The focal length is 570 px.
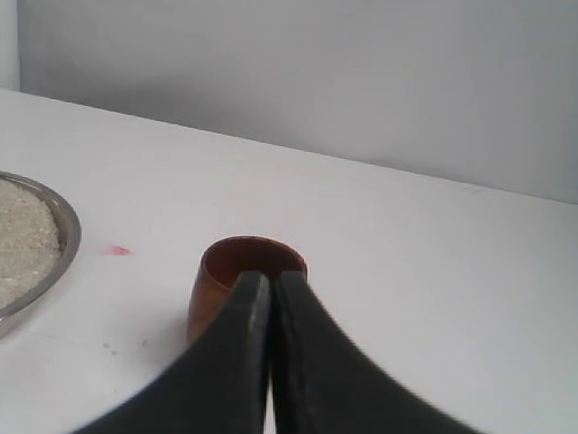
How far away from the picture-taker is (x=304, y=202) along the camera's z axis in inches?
23.45

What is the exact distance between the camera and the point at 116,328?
0.393 m

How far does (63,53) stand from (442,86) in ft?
1.663

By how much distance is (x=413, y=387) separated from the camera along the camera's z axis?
391 mm

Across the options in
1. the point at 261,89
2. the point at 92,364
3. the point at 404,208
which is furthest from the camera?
the point at 261,89

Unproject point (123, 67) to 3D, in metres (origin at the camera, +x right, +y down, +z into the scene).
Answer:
(-0.226, -0.205, 0.759)

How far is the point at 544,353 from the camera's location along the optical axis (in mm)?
447

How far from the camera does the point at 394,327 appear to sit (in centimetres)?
44.4

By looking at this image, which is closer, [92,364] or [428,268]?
[92,364]

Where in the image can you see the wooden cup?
(220, 273)

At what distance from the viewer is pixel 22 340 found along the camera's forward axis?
0.370 metres

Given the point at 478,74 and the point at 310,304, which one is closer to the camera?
the point at 310,304

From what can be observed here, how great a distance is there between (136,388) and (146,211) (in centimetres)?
21.3

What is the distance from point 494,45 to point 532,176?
169 mm

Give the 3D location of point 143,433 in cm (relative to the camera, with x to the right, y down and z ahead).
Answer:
(-1.6, 2.3, 6.2)

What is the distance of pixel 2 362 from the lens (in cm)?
35.2

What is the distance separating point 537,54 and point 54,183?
21.04 inches

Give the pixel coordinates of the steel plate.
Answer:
[69, 231]

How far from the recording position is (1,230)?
0.430 metres
